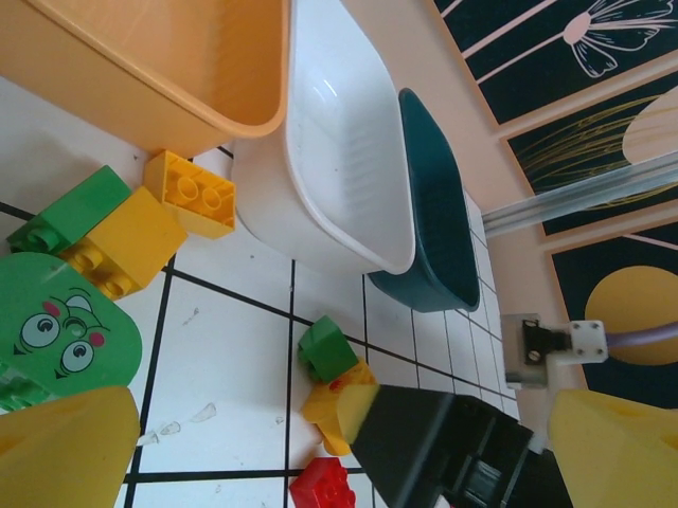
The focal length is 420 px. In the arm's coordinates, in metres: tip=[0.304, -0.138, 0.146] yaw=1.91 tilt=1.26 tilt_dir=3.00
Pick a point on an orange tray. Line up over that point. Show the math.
Orange tray: pixel (184, 76)
Spot straight below the gripper: (51, 448)
Offset right in the image ≈ 0.001 m
Offset up in the image ≈ 0.223 m
Image right, in the arm's axes = (cos(yaw), sin(yaw)) = (cos(1.91), sin(1.91)) = (-0.333, 0.943)
Image up, in the arm's axes = (-sin(yaw), cos(yaw)) = (-0.943, -0.333)
Move = offset right × image right + offset up × image up = 0.001 × (-0.333, 0.943) + 0.223 × (-0.943, -0.333) = (-0.211, -0.073) m
New position = tip + move = (0.304, -0.138) + (-0.211, -0.073) = (0.093, -0.211) m
Length of the move = √((-0.211)² + (-0.073)²) = 0.223 m
Lined up before moving (within 0.02 m)? 0.223 ≥ 0.02, so no
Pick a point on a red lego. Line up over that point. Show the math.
Red lego: pixel (321, 487)
Spot straight below the gripper: (51, 448)
Offset right in the image ≈ 0.146 m
Offset up in the image ≈ -0.008 m
Image right, in the arm's axes = (cos(yaw), sin(yaw)) = (cos(1.91), sin(1.91)) = (-0.333, 0.943)
Image up, in the arm's axes = (-sin(yaw), cos(yaw)) = (-0.943, -0.333)
Move = offset right × image right + offset up × image up = 0.146 × (-0.333, 0.943) + (-0.008) × (-0.943, -0.333) = (-0.041, 0.140) m
New position = tip + move = (0.304, -0.138) + (-0.041, 0.140) = (0.263, 0.002) m
Length of the move = √((-0.041)² + 0.140²) = 0.146 m
Lined up before moving (within 0.02 m)? 0.146 ≥ 0.02, so no
